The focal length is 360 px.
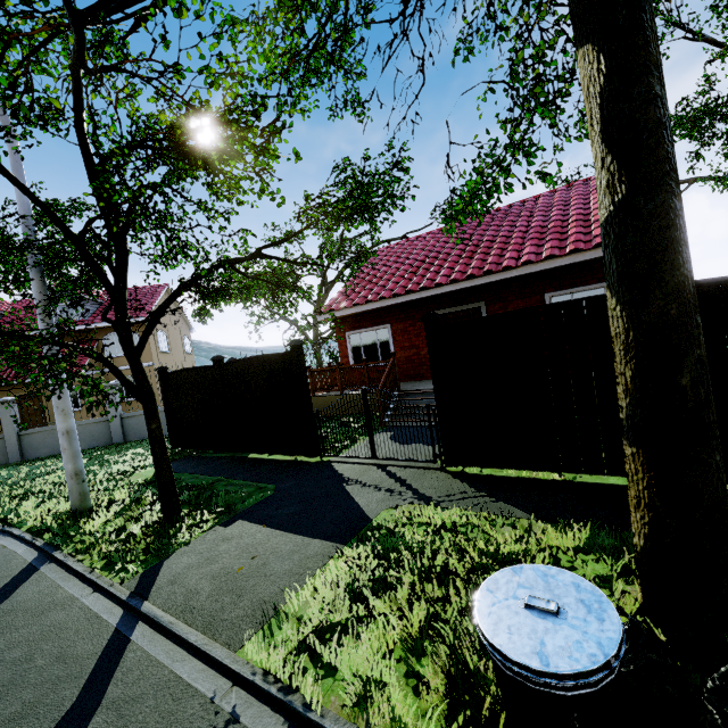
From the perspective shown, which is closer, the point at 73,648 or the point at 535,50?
the point at 73,648

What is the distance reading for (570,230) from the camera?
32.6 ft

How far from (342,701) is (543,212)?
13481 mm

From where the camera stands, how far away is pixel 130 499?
7.10 meters

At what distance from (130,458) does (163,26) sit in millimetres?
11219

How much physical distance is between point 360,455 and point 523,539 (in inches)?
168

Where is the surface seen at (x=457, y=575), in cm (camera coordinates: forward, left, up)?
(339, -87, -197)

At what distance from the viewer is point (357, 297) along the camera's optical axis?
13219mm

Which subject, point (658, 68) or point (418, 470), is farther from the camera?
point (418, 470)

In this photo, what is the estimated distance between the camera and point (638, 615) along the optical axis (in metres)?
2.42

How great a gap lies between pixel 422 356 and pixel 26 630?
34.8 feet

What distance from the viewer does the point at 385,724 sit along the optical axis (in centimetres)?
235

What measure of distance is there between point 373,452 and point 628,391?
5.18 metres

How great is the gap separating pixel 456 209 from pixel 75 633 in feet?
24.9

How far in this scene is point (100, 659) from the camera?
3.29 m

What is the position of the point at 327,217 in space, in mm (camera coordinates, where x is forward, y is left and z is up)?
(5352, 544, 2149)

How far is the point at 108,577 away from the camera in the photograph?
470cm

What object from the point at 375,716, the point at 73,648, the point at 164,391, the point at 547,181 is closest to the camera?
the point at 375,716

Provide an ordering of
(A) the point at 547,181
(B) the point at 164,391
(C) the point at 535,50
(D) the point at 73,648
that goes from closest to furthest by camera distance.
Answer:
(D) the point at 73,648, (C) the point at 535,50, (A) the point at 547,181, (B) the point at 164,391

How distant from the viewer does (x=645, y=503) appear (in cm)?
247

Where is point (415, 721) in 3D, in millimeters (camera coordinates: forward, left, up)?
(2324, -330, -2284)

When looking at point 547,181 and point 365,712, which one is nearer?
point 365,712

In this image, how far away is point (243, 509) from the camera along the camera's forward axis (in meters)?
6.00
